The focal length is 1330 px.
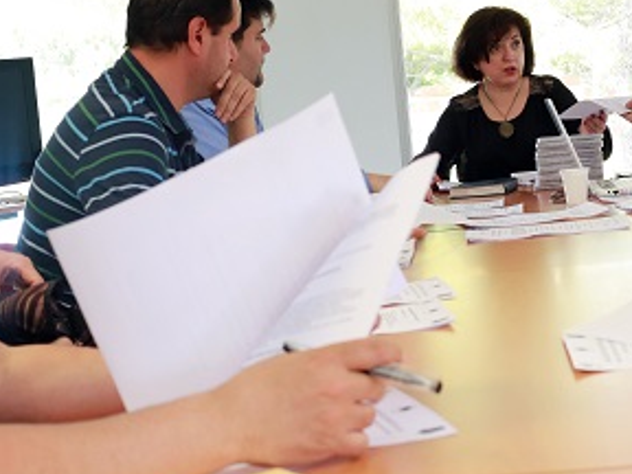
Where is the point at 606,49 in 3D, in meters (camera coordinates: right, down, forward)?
(1.57, -1.02, 7.07)

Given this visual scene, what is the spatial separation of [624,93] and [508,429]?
19.4 feet

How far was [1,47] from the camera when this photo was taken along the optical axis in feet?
25.2

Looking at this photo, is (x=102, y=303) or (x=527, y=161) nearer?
(x=102, y=303)

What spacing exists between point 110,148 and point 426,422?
4.94 ft

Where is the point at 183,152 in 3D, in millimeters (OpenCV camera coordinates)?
(-321, -206, 3270)

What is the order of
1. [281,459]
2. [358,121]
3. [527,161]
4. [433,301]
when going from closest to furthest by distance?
[281,459] < [433,301] < [527,161] < [358,121]

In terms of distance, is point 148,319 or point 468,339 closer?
point 148,319

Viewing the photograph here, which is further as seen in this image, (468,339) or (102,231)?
(468,339)

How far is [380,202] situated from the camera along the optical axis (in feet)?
4.40

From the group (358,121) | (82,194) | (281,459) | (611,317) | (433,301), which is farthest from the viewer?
(358,121)

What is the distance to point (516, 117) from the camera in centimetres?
552

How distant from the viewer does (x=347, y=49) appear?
7.24 m

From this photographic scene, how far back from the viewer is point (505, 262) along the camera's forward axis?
8.90 feet

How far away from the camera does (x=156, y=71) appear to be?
3218 mm

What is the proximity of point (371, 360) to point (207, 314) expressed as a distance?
18 cm

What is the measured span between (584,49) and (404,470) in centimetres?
611

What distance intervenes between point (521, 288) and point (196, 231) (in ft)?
3.77

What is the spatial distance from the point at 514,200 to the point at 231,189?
9.65 feet

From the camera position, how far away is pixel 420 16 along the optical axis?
725cm

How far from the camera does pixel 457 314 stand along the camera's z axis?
7.03ft

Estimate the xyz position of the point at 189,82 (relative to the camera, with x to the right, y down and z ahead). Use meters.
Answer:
(-0.30, -0.38, 3.26)

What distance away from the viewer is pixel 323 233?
4.54 feet
